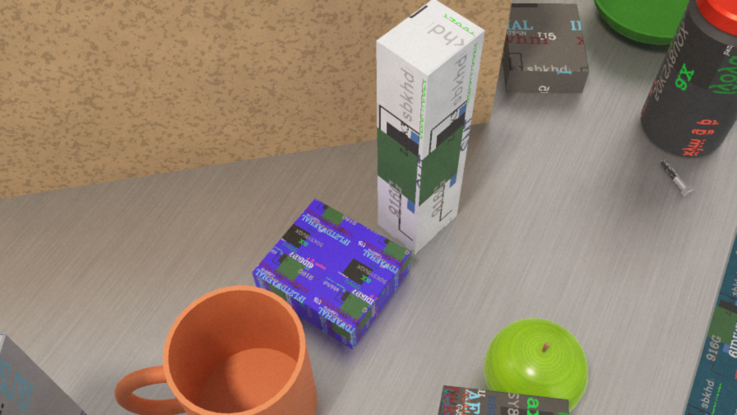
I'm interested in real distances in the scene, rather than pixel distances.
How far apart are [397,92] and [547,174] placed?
209 mm

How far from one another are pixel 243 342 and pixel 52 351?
0.447 feet

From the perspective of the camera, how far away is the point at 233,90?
53.4 centimetres

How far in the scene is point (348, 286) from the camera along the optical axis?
1.653 feet

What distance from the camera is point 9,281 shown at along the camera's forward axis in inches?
21.34

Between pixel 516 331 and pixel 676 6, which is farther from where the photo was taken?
pixel 676 6

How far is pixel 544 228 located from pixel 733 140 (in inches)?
7.22

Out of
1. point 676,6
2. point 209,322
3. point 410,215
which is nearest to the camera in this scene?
point 209,322

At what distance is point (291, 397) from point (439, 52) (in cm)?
20.6

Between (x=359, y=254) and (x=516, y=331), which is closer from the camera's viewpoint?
(x=516, y=331)

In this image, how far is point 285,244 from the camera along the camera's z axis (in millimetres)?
523

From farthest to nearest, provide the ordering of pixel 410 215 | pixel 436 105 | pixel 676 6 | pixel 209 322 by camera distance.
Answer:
pixel 676 6 > pixel 410 215 > pixel 209 322 > pixel 436 105

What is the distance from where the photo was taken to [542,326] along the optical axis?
0.46 metres

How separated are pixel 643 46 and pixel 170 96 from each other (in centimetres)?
41.5

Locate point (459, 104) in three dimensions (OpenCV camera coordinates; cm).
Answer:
(5.5, -6.1, 44.6)

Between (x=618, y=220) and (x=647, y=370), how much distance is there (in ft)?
0.39

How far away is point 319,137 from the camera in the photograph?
23.42 inches

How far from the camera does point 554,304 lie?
52.5cm

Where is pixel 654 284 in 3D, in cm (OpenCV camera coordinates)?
(20.5, 5.5, 53.2)

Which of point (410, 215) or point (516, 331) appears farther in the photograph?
point (410, 215)

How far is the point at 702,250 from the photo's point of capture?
1.795 ft

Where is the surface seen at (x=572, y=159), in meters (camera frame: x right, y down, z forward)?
(0.163, -0.039, 0.596)

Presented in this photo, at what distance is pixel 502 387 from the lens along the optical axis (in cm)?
44.8
